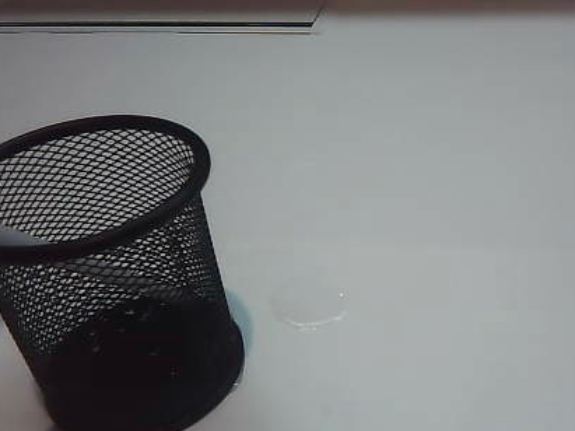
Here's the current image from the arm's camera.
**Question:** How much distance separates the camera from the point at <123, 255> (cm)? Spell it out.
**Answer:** twenty-one centimetres

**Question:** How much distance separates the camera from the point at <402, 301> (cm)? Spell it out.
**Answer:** thirty centimetres

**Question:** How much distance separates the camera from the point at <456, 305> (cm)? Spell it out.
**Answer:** twenty-nine centimetres

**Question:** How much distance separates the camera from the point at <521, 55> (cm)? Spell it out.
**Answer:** fifty-three centimetres

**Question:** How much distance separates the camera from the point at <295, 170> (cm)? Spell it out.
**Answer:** forty-one centimetres

